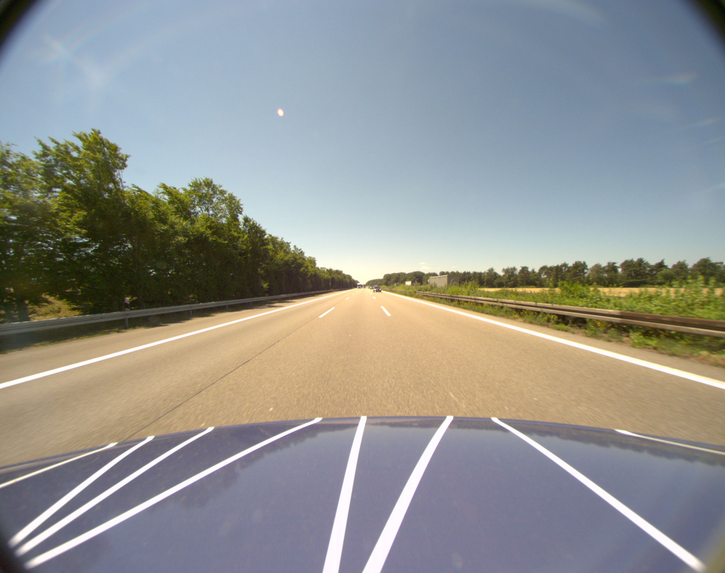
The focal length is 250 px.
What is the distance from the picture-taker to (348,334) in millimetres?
8825

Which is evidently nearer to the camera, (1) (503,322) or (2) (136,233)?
(1) (503,322)

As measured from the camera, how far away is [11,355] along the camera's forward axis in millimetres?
7016

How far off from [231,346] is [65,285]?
31.0 feet

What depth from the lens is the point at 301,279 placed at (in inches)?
1953

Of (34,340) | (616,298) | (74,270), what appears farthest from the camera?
(74,270)

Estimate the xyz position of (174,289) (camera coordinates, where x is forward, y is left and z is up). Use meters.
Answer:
(16.89, 12.58, -0.01)

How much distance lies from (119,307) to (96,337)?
4.84m

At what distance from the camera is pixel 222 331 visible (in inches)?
400

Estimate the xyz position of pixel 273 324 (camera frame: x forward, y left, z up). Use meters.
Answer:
(11.64, 4.15, -1.60)

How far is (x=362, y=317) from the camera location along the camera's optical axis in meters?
13.4

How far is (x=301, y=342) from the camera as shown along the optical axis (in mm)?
7720

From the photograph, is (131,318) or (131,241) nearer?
(131,318)

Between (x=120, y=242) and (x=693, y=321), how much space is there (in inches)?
818

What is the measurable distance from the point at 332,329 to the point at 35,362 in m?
7.77

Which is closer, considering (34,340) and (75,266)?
(34,340)

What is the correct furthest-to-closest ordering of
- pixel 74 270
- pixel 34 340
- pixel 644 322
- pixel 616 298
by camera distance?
pixel 74 270 > pixel 34 340 > pixel 616 298 > pixel 644 322

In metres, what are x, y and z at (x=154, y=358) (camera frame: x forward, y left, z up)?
(6.40, 5.26, -1.73)

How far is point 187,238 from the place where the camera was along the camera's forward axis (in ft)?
59.9

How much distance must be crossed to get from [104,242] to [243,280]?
1375cm

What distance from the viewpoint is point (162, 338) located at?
894 centimetres

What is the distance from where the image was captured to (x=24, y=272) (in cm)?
939

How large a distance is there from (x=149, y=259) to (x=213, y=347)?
37.2ft
